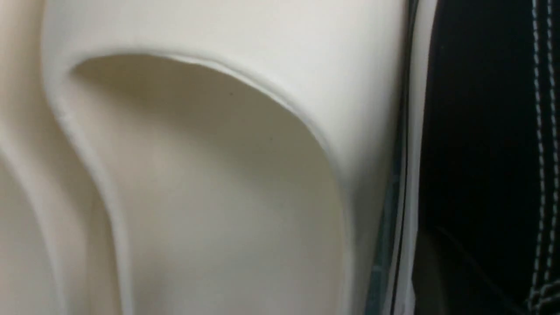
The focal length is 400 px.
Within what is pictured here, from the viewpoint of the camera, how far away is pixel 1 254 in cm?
16.6

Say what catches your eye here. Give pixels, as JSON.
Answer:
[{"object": "black canvas", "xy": [481, 131]}]
